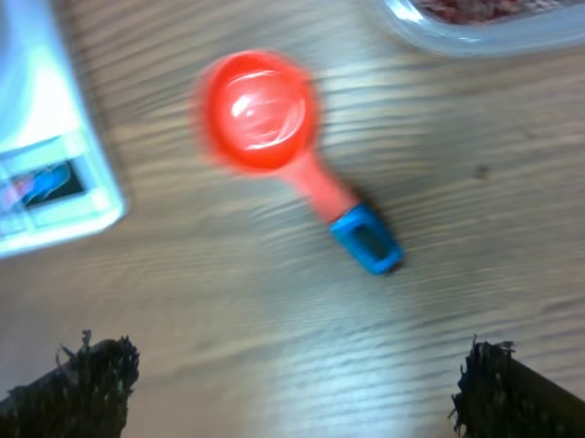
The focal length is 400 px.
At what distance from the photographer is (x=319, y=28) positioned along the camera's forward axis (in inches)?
8.82

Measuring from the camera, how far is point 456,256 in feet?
0.790

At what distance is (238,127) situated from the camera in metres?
0.225

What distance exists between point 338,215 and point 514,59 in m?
0.128

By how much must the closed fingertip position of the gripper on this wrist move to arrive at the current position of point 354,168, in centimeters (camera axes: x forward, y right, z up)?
(14.5, 3.5, 6.5)

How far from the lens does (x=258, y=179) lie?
0.252m

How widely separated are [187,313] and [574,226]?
25.6 cm

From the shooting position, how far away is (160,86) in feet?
0.818

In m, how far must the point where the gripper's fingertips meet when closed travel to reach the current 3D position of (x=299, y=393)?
0.212

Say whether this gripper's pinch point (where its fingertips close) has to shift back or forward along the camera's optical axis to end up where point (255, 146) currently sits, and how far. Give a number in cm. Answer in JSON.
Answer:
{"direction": "forward", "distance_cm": 13.1}

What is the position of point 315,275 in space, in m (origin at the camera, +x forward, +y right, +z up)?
(0.261, 0.015, -0.037)

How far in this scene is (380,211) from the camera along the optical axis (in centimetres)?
24.3

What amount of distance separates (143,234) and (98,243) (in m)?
0.037

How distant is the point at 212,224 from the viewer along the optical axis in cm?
26.6

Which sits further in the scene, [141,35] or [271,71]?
[141,35]

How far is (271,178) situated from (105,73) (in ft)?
0.412

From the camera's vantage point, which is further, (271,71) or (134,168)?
(134,168)

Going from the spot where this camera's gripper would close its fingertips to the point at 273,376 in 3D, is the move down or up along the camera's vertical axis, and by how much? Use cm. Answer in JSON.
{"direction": "down", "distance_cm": 8.0}

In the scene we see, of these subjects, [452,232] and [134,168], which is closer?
[452,232]

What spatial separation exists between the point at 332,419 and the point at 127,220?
20.3 centimetres

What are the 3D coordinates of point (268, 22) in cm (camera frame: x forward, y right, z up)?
(22.8, -1.4, 11.4)

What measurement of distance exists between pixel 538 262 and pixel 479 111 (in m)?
0.098

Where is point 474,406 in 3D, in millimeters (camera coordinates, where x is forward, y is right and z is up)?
(90, 42, -44)

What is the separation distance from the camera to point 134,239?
27.9 centimetres

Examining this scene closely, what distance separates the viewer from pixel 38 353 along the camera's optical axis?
1.052ft
